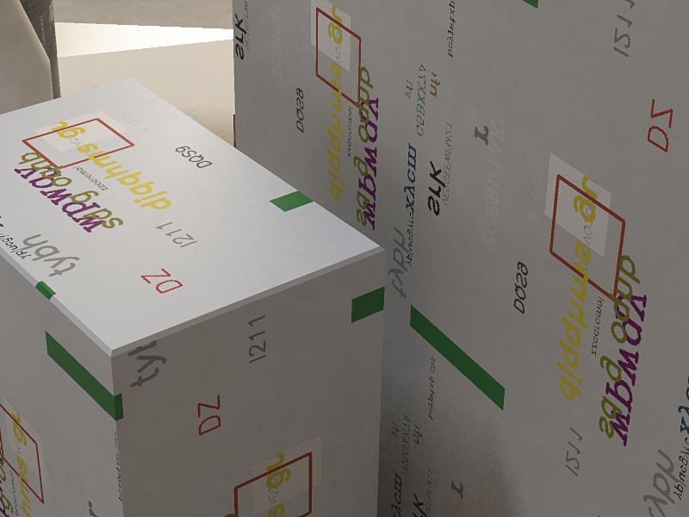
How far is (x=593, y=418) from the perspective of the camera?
0.908 feet

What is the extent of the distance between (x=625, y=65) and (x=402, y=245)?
0.090 meters

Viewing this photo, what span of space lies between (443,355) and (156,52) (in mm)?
472

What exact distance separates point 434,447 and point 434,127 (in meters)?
0.075

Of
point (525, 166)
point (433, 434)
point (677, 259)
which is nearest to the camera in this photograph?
point (677, 259)

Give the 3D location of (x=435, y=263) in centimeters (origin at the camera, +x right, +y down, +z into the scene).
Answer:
(1.8, 0.1, 31.2)

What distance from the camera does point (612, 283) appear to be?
0.261 metres

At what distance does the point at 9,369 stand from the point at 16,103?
0.365ft

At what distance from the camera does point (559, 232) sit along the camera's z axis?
271 mm

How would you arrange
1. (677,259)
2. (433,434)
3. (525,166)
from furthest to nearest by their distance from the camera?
(433,434), (525,166), (677,259)

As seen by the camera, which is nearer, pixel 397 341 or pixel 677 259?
pixel 677 259

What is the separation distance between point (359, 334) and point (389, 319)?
1.29 inches

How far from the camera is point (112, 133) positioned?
33.7cm

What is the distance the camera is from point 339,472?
32.0 centimetres

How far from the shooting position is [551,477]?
295mm

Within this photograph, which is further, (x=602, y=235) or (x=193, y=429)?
(x=193, y=429)

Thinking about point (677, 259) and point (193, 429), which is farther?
point (193, 429)

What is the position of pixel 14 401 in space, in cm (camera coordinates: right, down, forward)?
(-6.7, 2.9, 31.5)

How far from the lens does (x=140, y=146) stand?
33.2 cm

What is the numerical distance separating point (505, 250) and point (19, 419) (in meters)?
0.106

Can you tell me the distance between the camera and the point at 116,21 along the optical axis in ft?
8.735

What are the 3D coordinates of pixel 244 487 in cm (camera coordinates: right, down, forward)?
(-2.0, 4.5, 30.3)

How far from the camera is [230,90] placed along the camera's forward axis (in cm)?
72.6
